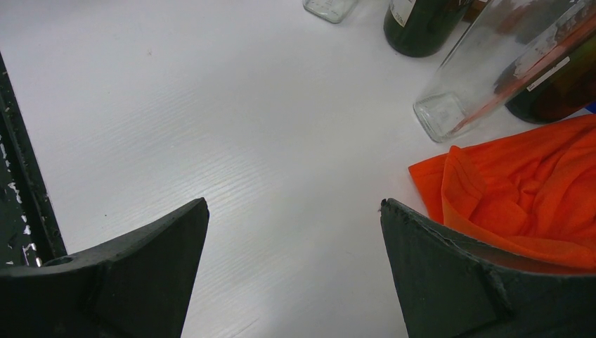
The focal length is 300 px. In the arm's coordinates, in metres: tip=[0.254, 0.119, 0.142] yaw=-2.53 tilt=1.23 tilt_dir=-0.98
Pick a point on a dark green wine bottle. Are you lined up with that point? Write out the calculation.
Dark green wine bottle: pixel (421, 20)
Spot straight below the gripper: (289, 237)
Gap right in the picture ≈ 0.125 m
Gap up in the picture ≈ 0.198 m
Picture right, in the arm's axes = (cos(yaw), sin(yaw)) = (cos(-2.53), sin(-2.53)) = (-0.819, -0.574)
Picture up, in the arm's axes = (-sin(yaw), cos(yaw)) = (0.574, -0.819)
Move = gap right × picture right + gap up × picture up = 0.125 × (-0.819, -0.574) + 0.198 × (0.574, -0.819) = (0.011, -0.234) m
Target = tip + move = (0.254, 0.119) + (0.011, -0.234) = (0.265, -0.115) m
Length of the move = √(0.011² + (-0.234)²) = 0.234 m
Lined up (within 0.02 m)? 0.234 ≥ 0.02, so no
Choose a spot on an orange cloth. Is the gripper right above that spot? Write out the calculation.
Orange cloth: pixel (507, 189)
Spot straight below the gripper: (289, 237)
Gap right in the picture ≈ 0.194 m
Gap up in the picture ≈ 0.038 m
Picture right, in the arm's axes = (cos(yaw), sin(yaw)) = (cos(-2.53), sin(-2.53)) = (-0.819, -0.574)
Picture up, in the arm's axes = (-sin(yaw), cos(yaw)) = (0.574, -0.819)
Move = gap right × picture right + gap up × picture up = 0.194 × (-0.819, -0.574) + 0.038 × (0.574, -0.819) = (-0.137, -0.142) m
Target = tip + move = (0.254, 0.119) + (-0.137, -0.142) = (0.117, -0.023) m
Length of the move = √((-0.137)² + (-0.142)²) = 0.197 m
Lined up (within 0.02 m)? 0.197 ≥ 0.02, so no
